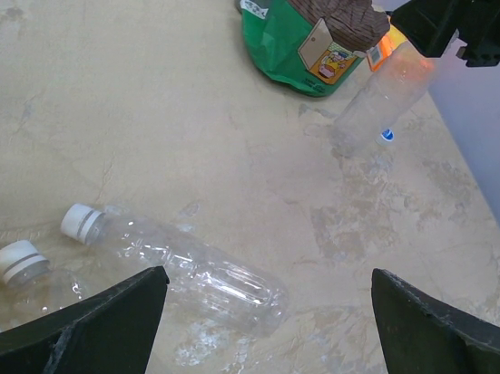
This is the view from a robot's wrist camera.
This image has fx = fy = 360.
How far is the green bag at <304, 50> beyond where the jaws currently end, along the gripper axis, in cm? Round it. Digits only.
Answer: 40
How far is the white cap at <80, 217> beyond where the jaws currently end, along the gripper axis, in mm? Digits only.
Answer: 123
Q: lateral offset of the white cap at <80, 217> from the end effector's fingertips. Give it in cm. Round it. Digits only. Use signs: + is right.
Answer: -17
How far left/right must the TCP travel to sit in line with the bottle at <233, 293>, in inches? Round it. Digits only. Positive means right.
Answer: -2
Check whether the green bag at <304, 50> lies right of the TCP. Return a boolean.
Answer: True
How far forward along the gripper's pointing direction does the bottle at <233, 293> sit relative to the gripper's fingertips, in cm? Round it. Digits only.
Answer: 11
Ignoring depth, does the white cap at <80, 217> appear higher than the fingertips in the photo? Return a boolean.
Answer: True
